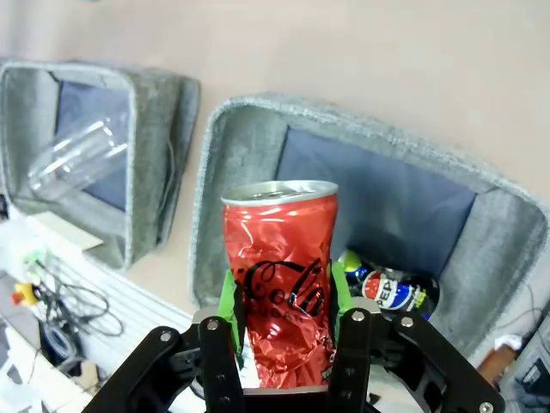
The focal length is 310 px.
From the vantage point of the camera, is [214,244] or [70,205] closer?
[214,244]

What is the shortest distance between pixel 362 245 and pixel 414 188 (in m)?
0.081

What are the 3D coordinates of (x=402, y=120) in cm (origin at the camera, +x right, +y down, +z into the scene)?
(12.6, -9.2, 28.5)

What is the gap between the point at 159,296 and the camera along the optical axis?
1.387ft

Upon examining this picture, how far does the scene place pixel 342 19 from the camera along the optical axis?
0.892ft

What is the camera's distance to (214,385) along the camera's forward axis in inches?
3.06

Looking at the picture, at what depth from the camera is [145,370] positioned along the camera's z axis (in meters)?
0.084

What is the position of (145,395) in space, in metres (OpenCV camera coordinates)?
(-0.040, 0.056, 0.080)

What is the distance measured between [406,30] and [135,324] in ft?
2.431

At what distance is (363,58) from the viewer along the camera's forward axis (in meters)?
0.278

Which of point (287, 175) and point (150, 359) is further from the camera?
point (287, 175)

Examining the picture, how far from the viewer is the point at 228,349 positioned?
93 millimetres

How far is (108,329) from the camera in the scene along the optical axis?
67.8 centimetres

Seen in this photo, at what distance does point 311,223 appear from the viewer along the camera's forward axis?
126mm

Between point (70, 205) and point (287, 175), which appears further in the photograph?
point (70, 205)

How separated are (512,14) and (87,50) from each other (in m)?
0.550

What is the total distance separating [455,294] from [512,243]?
0.287 feet

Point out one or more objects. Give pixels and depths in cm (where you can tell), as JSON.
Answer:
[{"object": "red can", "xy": [278, 275], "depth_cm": 13.0}, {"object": "basket", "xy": [258, 108]}]
